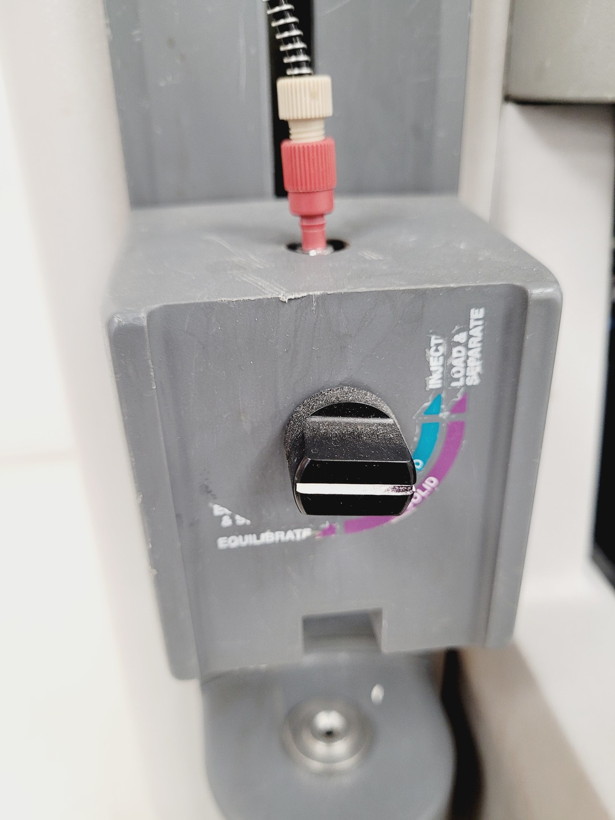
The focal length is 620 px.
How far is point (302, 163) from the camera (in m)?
0.11
